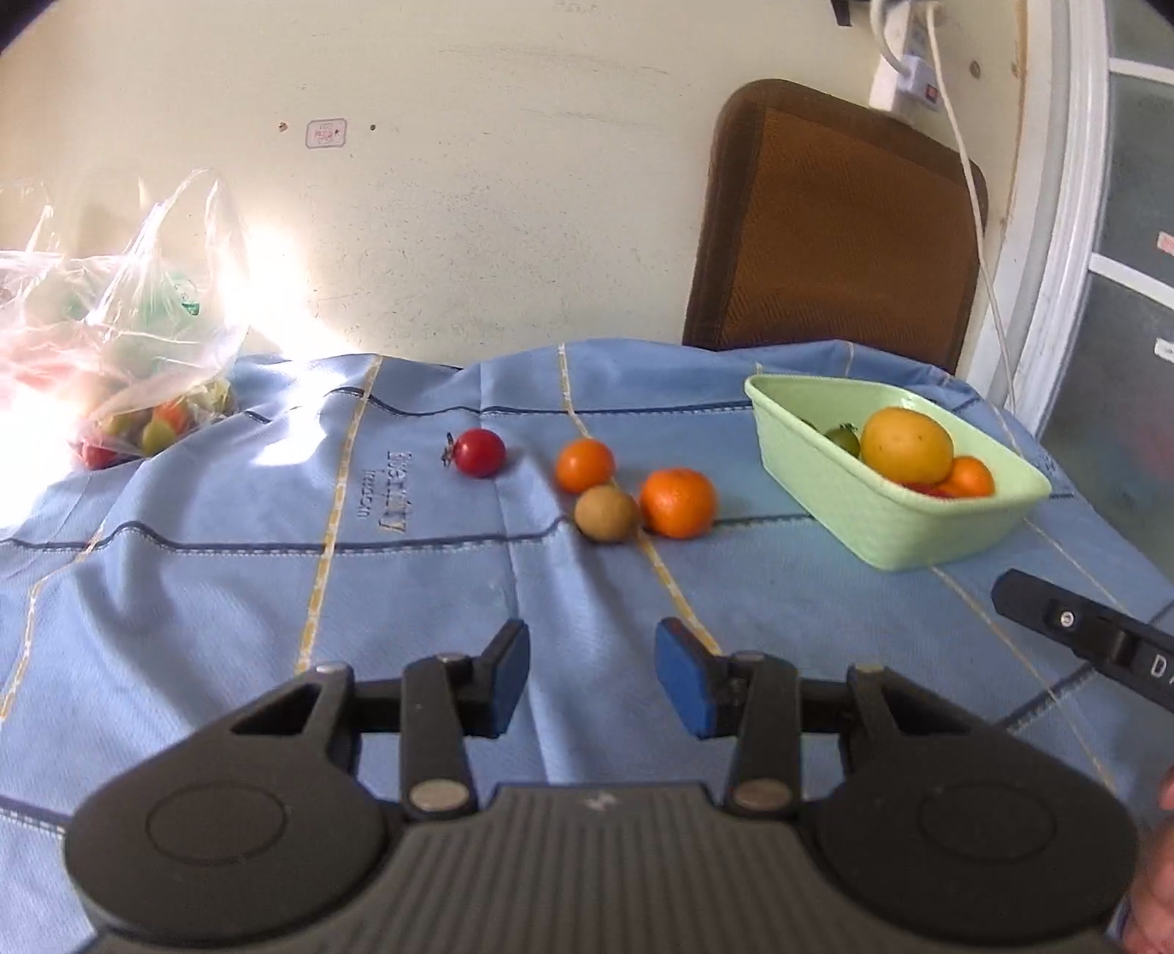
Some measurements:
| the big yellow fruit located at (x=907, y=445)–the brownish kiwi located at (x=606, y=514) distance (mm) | 189 |
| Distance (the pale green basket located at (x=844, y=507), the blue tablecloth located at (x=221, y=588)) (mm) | 298 |
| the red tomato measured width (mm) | 29 |
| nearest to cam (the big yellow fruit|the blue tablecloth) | blue tablecloth |
